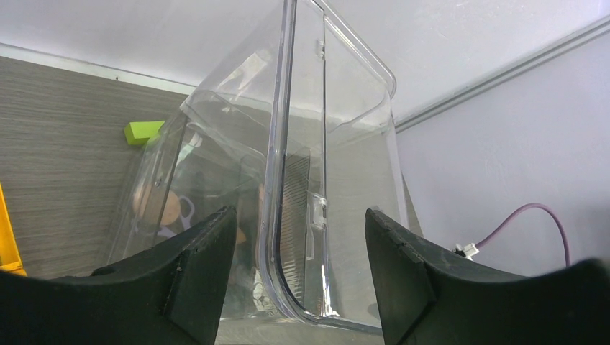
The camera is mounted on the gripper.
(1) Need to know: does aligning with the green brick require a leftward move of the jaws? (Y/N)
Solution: Y
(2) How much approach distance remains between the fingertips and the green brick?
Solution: About 239 mm
